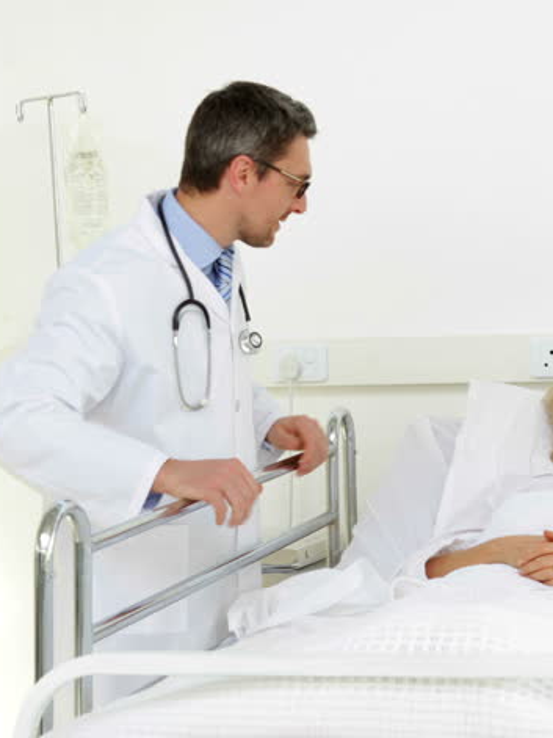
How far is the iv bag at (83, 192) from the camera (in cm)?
293.2
